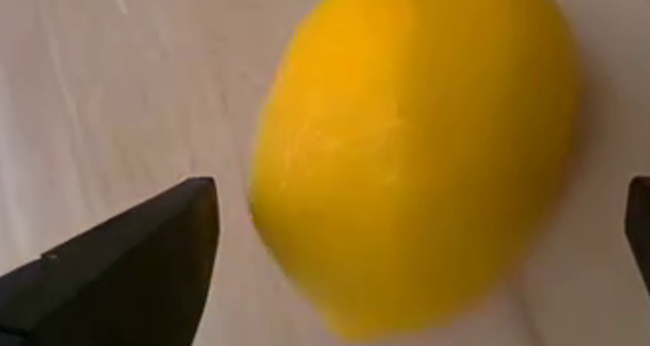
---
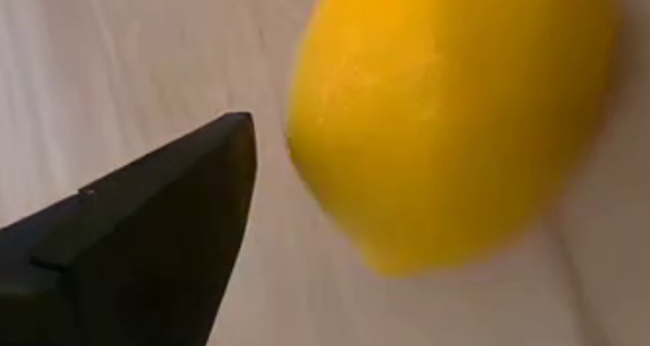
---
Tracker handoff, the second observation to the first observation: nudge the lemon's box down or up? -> down
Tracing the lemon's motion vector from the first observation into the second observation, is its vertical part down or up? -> up
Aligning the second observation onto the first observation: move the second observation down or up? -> down
